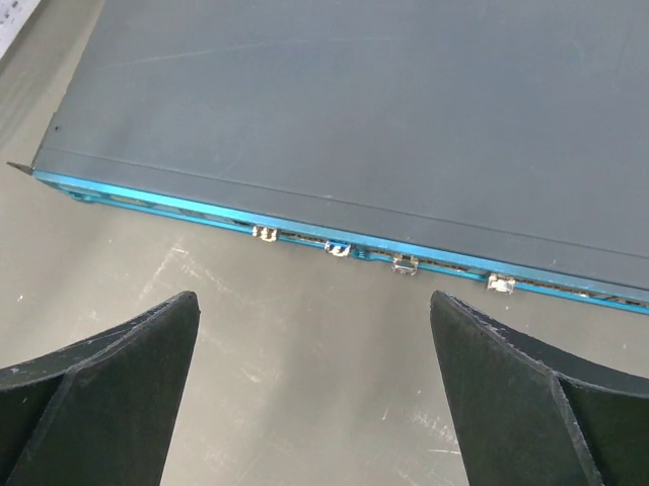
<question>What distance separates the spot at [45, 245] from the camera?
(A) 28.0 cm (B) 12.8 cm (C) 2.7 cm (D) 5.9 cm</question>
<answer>A</answer>
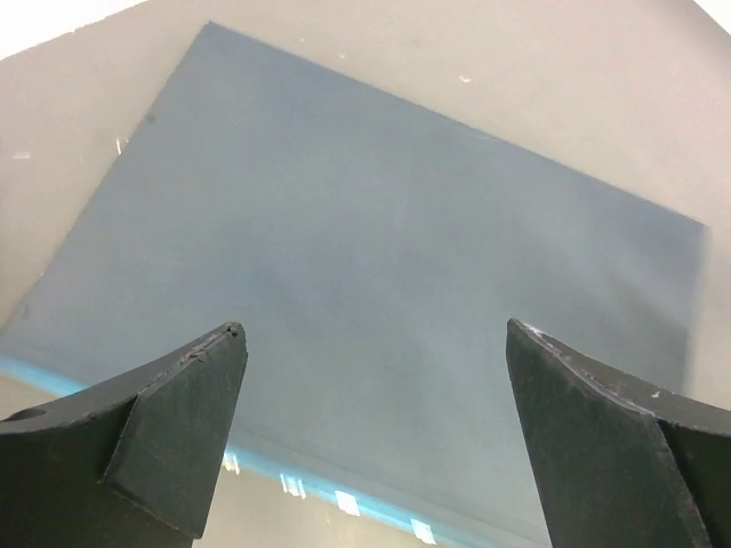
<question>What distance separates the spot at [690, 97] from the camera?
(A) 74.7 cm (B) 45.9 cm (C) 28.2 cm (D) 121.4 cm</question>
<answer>B</answer>
